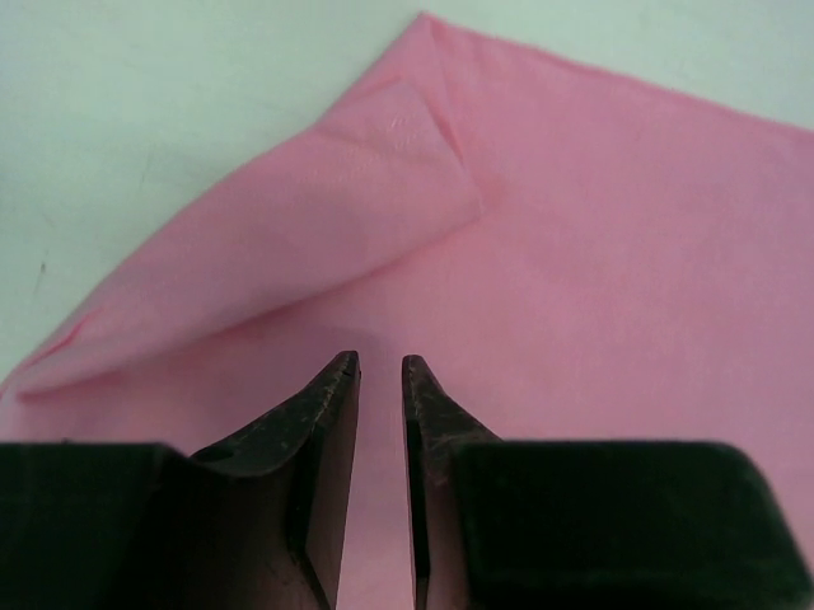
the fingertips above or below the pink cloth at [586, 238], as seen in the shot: Below.
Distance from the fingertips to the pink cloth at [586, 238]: 9.2 centimetres.
